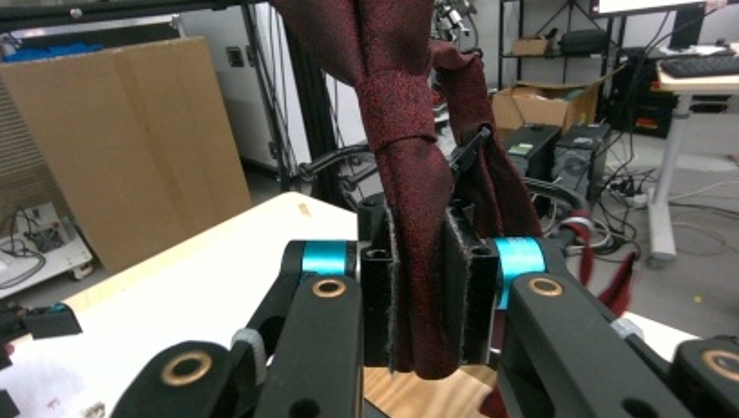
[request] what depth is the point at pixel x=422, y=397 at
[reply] 31.2 cm
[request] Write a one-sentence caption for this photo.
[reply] A robot gripper holds a strip of dark red fabric above a table in a cluttered workspace.
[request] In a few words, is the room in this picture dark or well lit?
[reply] Well lit, with bright indoor light
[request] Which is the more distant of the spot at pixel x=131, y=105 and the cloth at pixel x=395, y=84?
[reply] The spot at pixel x=131, y=105
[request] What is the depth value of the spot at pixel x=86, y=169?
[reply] 159.9 cm
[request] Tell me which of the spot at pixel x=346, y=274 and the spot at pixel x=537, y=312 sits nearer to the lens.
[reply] The spot at pixel x=537, y=312
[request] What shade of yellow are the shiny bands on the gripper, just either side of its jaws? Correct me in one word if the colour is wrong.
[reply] Turquoise
